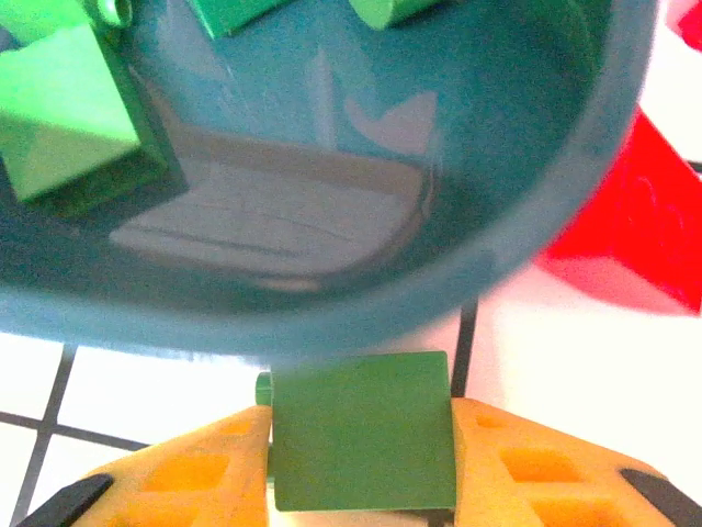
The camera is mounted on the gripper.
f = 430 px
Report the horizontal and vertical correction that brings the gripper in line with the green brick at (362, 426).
right by 0 mm, up by 6 mm
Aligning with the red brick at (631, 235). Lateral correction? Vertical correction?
right by 54 mm, up by 40 mm
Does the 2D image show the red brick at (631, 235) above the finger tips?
yes
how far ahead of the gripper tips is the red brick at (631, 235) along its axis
approximately 12 mm
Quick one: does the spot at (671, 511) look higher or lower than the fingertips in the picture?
lower
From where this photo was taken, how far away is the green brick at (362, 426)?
approximately 85 mm
